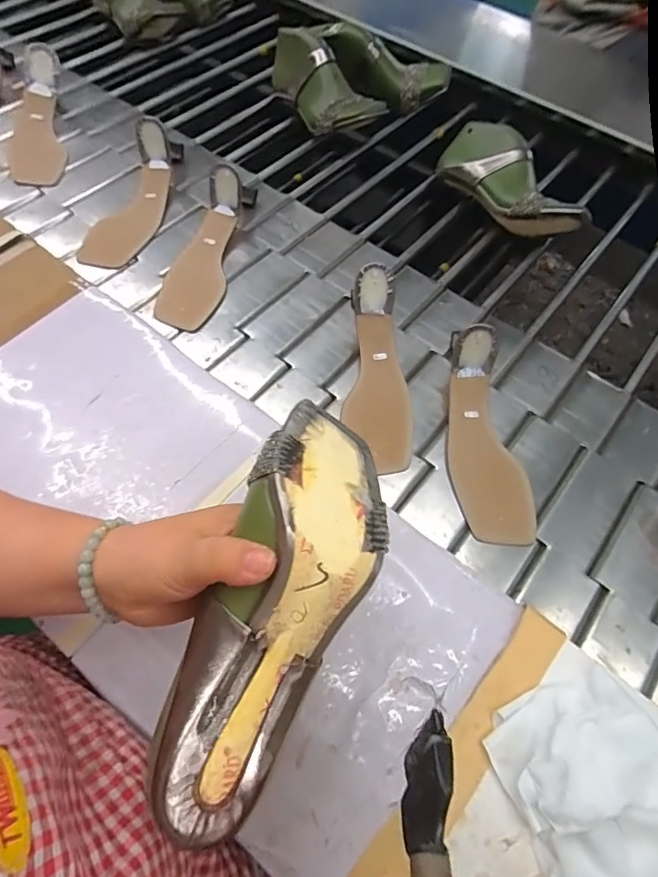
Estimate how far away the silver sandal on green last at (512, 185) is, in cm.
66.4
